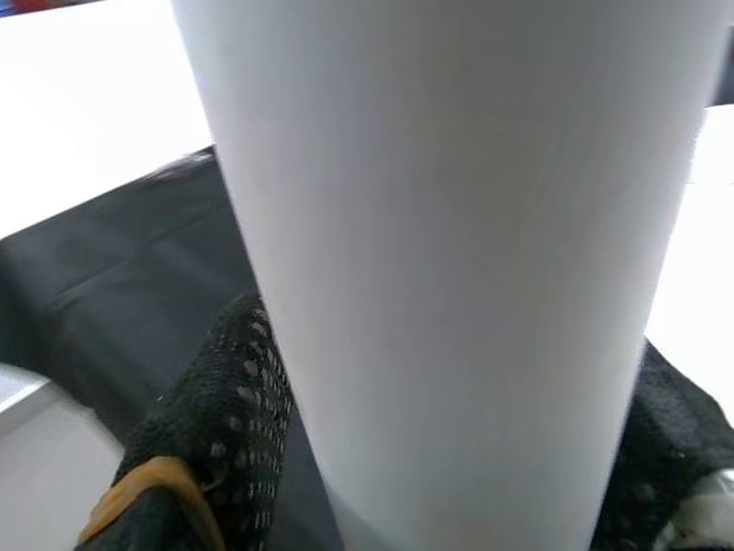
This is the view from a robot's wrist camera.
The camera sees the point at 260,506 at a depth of 6.5cm.
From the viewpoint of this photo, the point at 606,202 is 4.5cm away.
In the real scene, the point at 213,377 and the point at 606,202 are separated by 5.1cm, point to point.
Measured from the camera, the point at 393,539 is 6.1cm away.
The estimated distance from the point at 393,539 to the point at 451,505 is 1.1cm.
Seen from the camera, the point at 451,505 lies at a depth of 5.6cm.
